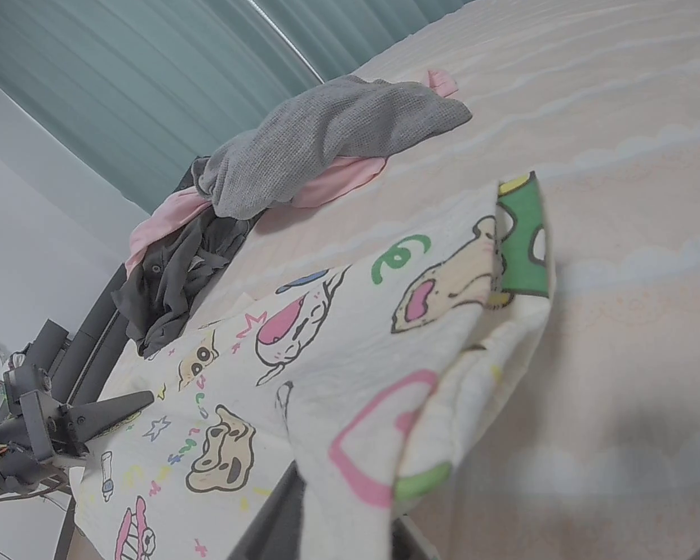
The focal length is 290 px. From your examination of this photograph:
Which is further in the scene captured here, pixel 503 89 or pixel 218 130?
pixel 218 130

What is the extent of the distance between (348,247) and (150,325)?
37.7 cm

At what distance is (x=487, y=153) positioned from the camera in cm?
19.6

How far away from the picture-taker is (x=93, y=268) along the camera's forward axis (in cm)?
156.9

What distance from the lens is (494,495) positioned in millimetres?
77

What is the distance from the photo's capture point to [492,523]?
7.1 centimetres

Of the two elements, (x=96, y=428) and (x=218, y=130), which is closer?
(x=96, y=428)

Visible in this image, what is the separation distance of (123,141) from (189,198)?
73.36 inches

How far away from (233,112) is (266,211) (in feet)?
4.412

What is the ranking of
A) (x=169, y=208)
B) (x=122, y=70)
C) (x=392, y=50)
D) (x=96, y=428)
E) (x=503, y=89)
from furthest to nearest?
1. (x=122, y=70)
2. (x=392, y=50)
3. (x=169, y=208)
4. (x=503, y=89)
5. (x=96, y=428)

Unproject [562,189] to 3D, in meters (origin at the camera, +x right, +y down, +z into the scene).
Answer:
(0.115, -0.050, 0.138)

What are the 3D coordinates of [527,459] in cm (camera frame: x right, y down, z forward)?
(6.1, 5.8, 7.9)

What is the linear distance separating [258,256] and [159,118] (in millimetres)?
1746

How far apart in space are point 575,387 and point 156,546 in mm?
176

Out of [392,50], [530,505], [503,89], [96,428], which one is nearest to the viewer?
[530,505]

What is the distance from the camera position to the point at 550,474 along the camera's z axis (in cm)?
7.2

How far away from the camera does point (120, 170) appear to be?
1668 millimetres

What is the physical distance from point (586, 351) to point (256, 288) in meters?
0.271

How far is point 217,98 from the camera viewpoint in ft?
4.415

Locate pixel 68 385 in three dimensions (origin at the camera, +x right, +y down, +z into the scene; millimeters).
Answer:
(-1647, 593, 1173)

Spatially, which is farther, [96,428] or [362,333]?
[96,428]

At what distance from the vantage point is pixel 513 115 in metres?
0.205

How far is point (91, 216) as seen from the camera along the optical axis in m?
1.590
